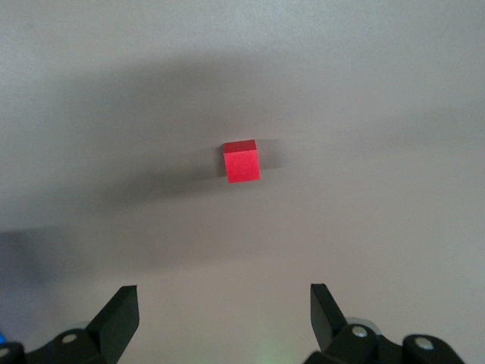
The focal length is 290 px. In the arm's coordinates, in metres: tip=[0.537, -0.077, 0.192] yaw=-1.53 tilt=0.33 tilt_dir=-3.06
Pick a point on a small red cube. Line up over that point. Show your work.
Small red cube: at (241, 159)
Where the gripper would land: (230, 173)
Gap right in the image ≈ 0.012 m
Gap up in the image ≈ 0.015 m
Image right, in the arm's axes = (cos(yaw), sin(yaw)) = (cos(-1.53), sin(-1.53)) = (0.041, -0.999)
Image up, in the arm's axes = (-sin(yaw), cos(yaw)) = (0.999, 0.041)
Move = gap right × image right + gap up × image up = 0.012 × (0.041, -0.999) + 0.015 × (0.999, 0.041) = (0.015, -0.011) m
Target = tip + move = (0.537, -0.077) + (0.015, -0.011) = (0.552, -0.088) m
Length of the move = √(0.015² + (-0.011)²) = 0.019 m
Lined up to begin with (within 0.02 m)? 0.019 < 0.02, so yes
